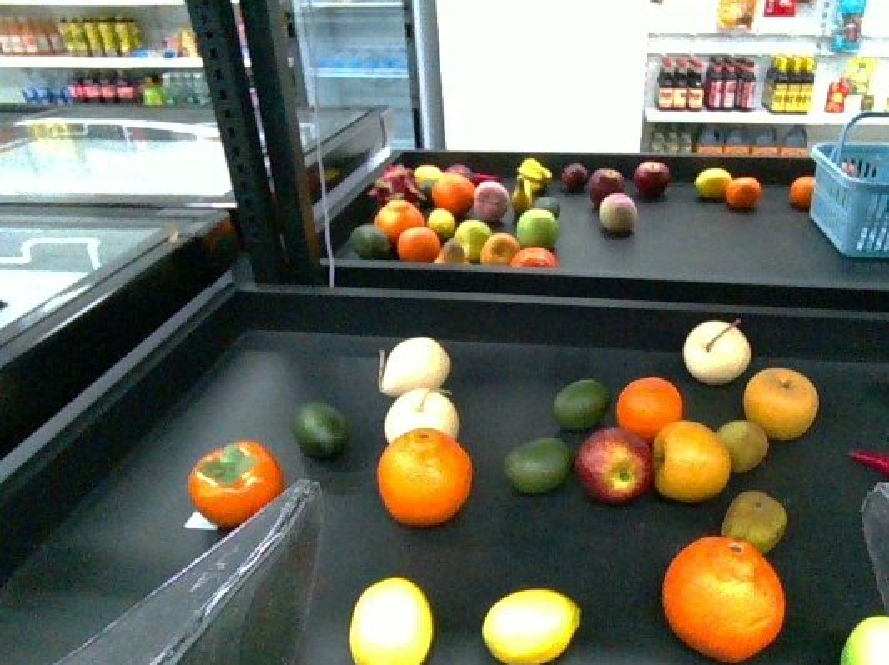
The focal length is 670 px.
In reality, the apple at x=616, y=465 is 3 inches wide.
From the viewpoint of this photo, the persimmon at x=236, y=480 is 26 inches away.
